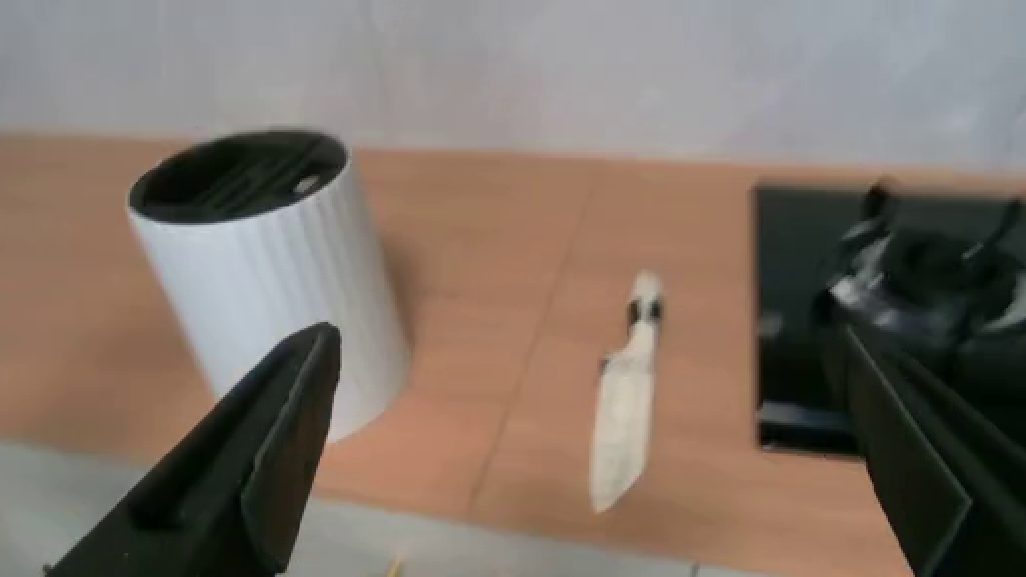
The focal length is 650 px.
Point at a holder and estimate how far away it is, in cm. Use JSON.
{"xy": [273, 267], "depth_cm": 39.3}
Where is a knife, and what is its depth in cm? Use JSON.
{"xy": [625, 396], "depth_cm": 49.5}
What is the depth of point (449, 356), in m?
0.561
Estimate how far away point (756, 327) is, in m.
0.561
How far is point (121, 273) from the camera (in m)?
0.712
